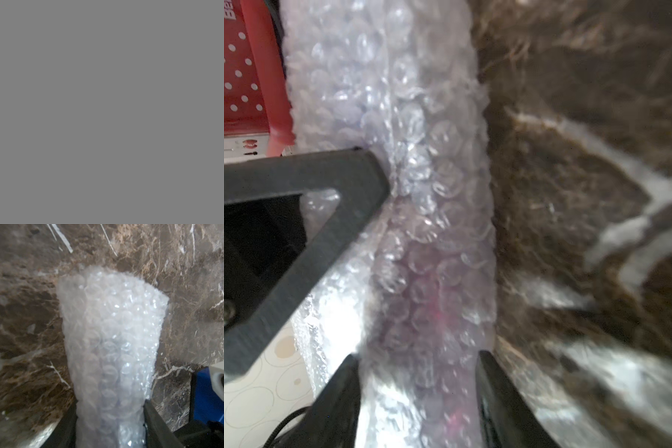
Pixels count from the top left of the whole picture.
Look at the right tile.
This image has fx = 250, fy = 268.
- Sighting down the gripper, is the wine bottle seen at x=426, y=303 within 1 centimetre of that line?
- no
